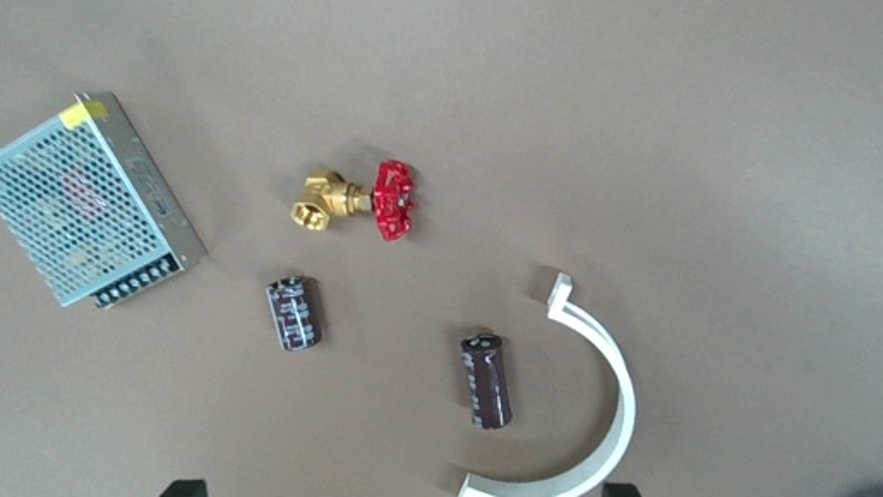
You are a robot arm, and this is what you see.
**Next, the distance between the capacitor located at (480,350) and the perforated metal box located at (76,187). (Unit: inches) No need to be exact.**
about 11in

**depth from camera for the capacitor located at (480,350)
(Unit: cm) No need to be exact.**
about 46cm

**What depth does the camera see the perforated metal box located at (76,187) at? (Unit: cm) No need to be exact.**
about 44cm

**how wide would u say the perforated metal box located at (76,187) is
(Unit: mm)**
about 109mm

